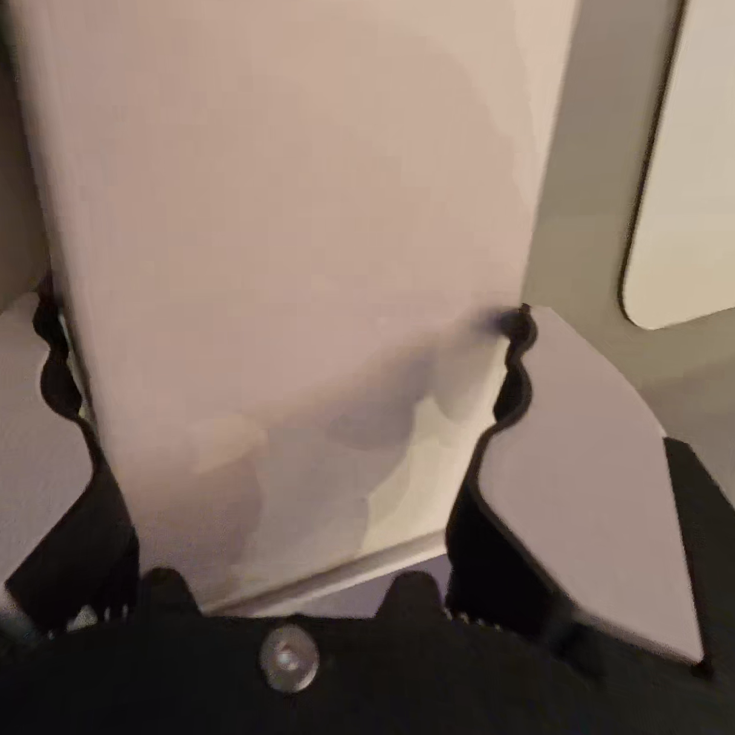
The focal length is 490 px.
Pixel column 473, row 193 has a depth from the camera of 11 centimeters.
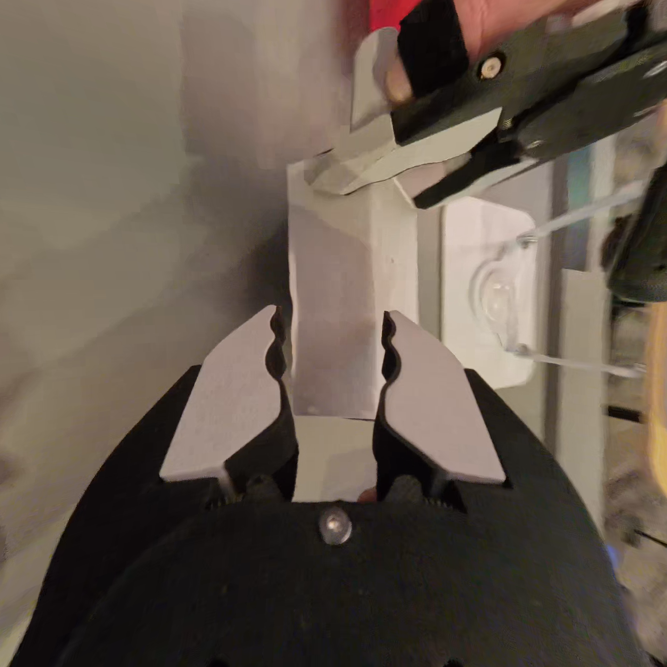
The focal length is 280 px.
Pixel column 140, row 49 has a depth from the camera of 19 centimeters.
